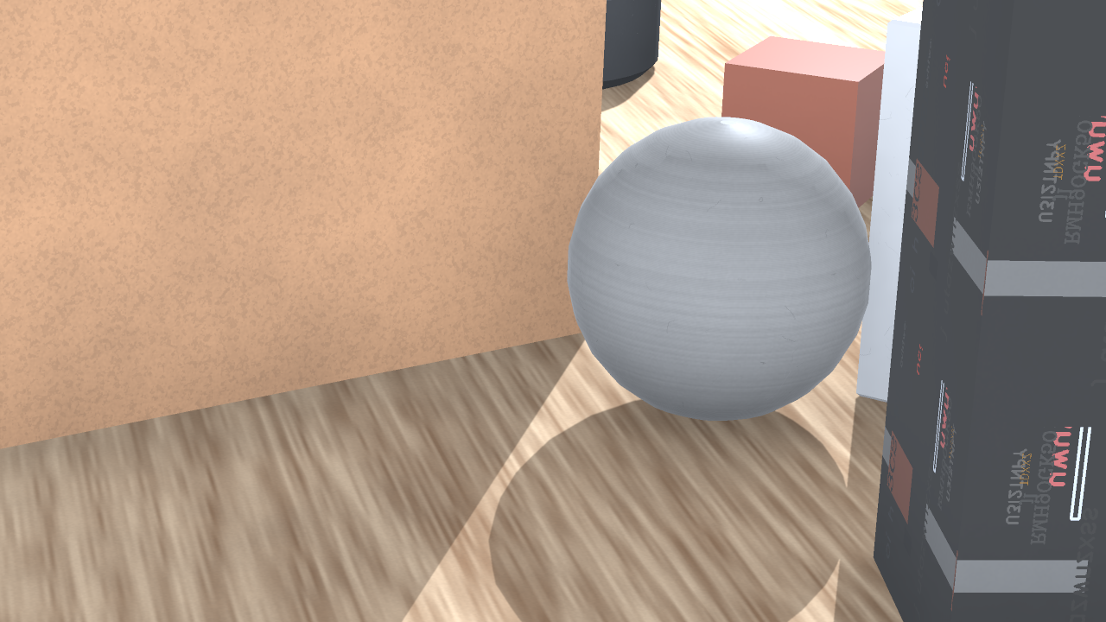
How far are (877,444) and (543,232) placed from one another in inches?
3.85

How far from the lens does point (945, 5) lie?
17.31 inches

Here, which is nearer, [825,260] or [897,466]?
[897,466]

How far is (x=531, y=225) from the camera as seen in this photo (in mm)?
592

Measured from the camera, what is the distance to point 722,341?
525 mm

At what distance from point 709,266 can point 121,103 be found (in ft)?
0.415

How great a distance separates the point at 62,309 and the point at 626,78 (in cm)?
34.3

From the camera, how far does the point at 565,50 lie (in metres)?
0.583

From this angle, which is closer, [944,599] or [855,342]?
[944,599]

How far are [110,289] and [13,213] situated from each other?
29 mm

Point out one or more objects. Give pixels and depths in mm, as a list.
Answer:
- ball (719, 269): 521 mm

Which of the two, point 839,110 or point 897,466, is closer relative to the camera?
point 897,466

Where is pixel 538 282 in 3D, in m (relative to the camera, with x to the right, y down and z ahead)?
(-0.003, -0.007, 0.599)

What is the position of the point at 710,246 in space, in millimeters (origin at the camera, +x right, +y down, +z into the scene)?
(33, -13, 522)

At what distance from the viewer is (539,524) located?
1.653 feet

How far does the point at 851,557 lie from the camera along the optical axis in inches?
19.48

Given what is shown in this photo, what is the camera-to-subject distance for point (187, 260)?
542 mm

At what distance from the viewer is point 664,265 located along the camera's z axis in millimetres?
524
